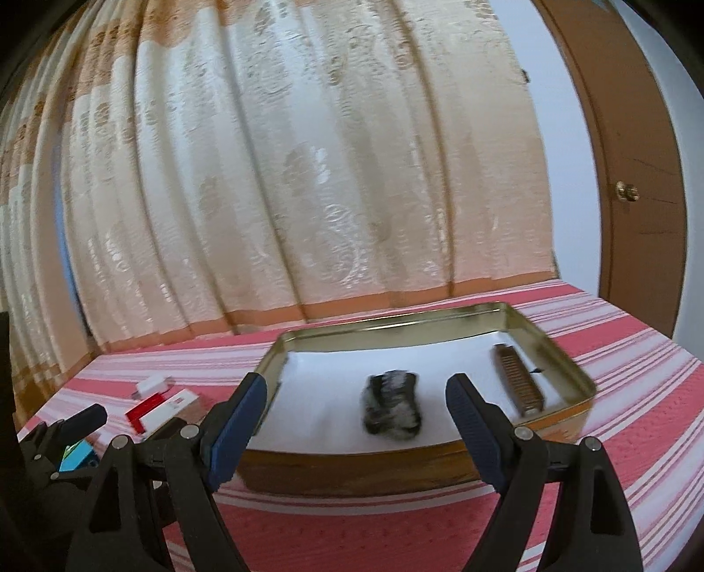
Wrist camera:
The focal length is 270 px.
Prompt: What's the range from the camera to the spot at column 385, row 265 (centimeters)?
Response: Roughly 45.8 centimeters.

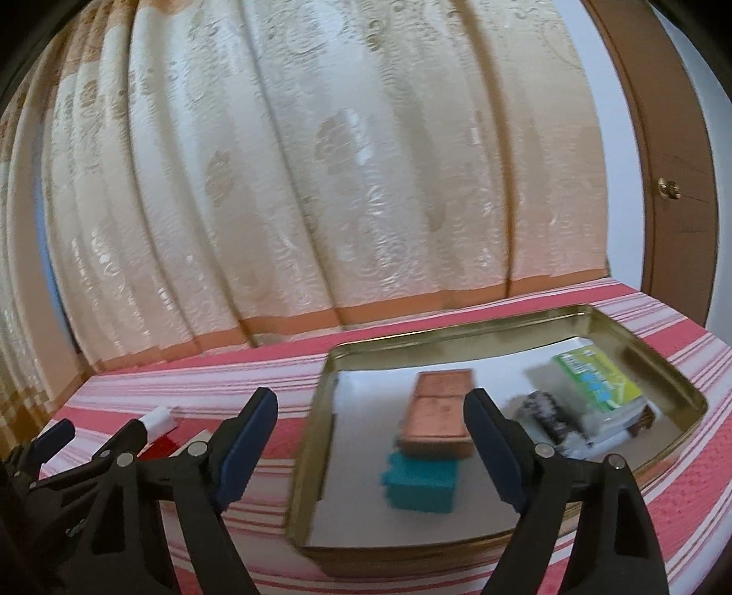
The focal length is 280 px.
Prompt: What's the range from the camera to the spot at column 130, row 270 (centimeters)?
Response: Roughly 33.0 centimeters.

